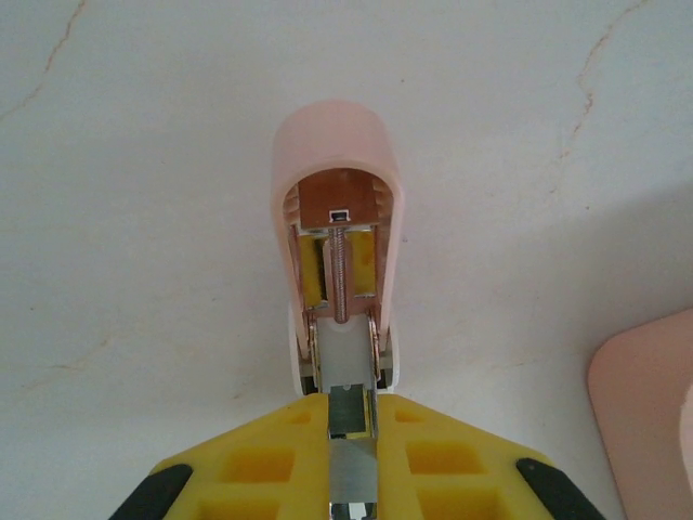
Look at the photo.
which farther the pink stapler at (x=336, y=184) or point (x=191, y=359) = point (x=191, y=359)
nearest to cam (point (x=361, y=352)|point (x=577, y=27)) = point (x=361, y=352)
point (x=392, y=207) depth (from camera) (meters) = 0.074
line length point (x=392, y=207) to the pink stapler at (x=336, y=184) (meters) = 0.011
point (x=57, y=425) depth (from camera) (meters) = 0.125
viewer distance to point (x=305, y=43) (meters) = 0.131
